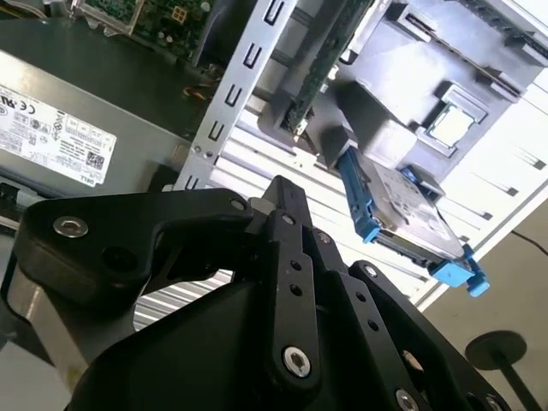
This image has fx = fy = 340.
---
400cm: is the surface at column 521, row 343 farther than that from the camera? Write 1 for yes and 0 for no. 0
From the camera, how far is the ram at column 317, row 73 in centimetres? 27.4
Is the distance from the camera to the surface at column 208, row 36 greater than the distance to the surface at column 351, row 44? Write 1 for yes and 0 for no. 0
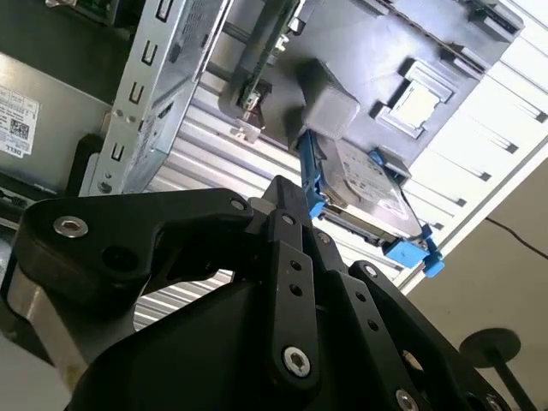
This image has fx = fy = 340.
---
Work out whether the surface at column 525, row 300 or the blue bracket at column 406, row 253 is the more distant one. surface at column 525, row 300
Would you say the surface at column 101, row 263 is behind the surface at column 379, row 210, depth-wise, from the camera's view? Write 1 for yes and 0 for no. 0
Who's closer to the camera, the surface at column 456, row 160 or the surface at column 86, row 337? surface at column 86, row 337
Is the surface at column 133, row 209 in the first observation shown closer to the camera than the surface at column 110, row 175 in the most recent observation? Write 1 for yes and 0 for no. 1
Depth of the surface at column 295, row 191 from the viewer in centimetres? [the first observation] 15.0
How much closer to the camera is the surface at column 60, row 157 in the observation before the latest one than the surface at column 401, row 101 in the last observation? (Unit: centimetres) 11.3
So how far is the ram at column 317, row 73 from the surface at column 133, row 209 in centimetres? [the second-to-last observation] 22.9
